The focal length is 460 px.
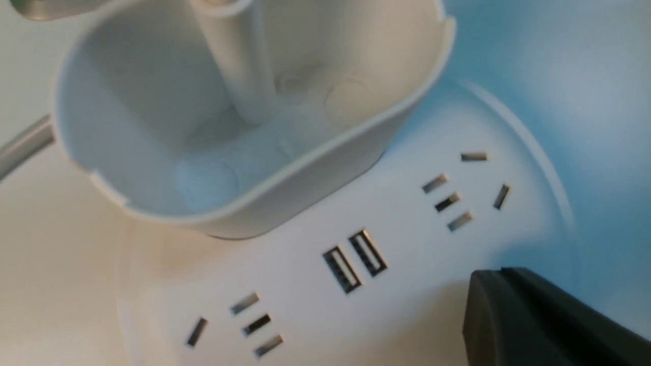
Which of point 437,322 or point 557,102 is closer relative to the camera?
point 437,322

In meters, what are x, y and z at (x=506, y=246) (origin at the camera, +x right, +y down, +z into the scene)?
(0.047, 0.015, 0.121)

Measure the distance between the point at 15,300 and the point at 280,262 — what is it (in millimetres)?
90

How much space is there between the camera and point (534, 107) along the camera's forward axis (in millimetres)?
160

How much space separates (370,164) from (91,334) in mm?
101

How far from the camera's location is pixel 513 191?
0.124 meters

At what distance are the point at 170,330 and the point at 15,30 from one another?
12.0 centimetres

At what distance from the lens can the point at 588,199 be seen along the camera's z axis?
0.509 ft

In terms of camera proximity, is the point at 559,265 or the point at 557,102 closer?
the point at 559,265

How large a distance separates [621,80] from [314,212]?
0.123 metres

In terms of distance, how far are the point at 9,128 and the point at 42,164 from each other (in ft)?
0.056

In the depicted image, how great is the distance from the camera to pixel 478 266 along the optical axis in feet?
0.394

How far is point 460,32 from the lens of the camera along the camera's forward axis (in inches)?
6.41

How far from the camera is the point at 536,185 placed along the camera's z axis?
12.5 centimetres

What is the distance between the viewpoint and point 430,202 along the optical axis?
123 mm

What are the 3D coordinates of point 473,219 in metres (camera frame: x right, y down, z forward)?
(0.039, 0.008, 0.122)

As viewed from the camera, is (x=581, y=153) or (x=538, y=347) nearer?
(x=538, y=347)

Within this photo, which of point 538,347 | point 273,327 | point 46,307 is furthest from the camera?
point 46,307

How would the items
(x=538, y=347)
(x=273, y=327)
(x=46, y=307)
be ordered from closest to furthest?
1. (x=538, y=347)
2. (x=273, y=327)
3. (x=46, y=307)

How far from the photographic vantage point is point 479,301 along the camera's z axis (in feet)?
0.346

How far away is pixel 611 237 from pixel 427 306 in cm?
7.8

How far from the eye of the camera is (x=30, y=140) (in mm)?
151

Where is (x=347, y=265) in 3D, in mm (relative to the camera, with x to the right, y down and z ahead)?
(5, 20, 119)
